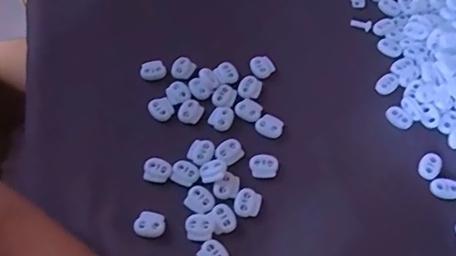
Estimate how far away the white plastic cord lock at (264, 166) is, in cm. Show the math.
Endpoints: (248, 166), (278, 166)
Physical size ~ 2.4 cm
Size in pixels = 278 - 248 = 30 px
Focal length ~ 460 px
Distance from the camera = focal length * physical size / size in pixels = 460 * 2.4 / 30 = 36.8 cm
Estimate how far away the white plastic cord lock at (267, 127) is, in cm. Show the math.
Endpoints: (256, 121), (282, 133)
Physical size ~ 2.4 cm
Size in pixels = sqrt((282 - 256)**2 + (133 - 121)**2) = 29 px
Distance from the camera = focal length * physical size / size in pixels = 460 * 2.4 / 29 = 38.1 cm
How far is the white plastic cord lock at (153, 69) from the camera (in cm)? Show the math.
Endpoints: (139, 71), (166, 71)
Physical size ~ 2.4 cm
Size in pixels = 166 - 139 = 27 px
Distance from the camera = focal length * physical size / size in pixels = 460 * 2.4 / 27 = 40.9 cm
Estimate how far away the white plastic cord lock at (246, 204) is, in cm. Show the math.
Endpoints: (247, 188), (247, 217)
Physical size ~ 2.2 cm
Size in pixels = 217 - 188 = 29 px
Distance from the camera = focal length * physical size / size in pixels = 460 * 2.2 / 29 = 34.9 cm
